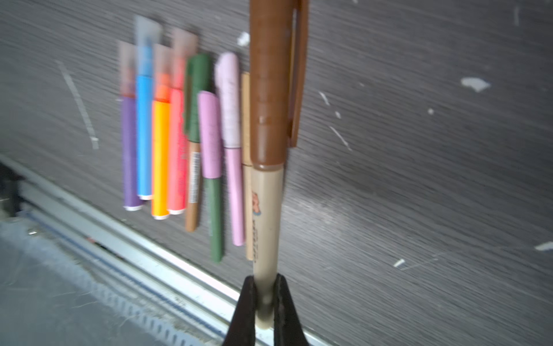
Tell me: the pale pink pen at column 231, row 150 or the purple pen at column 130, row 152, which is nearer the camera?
pale pink pen
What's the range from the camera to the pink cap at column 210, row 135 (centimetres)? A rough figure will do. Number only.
14
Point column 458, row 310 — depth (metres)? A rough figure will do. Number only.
0.14
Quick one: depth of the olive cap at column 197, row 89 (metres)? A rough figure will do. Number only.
0.14
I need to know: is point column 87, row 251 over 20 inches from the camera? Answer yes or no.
no
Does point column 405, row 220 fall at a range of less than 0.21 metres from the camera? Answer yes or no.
yes
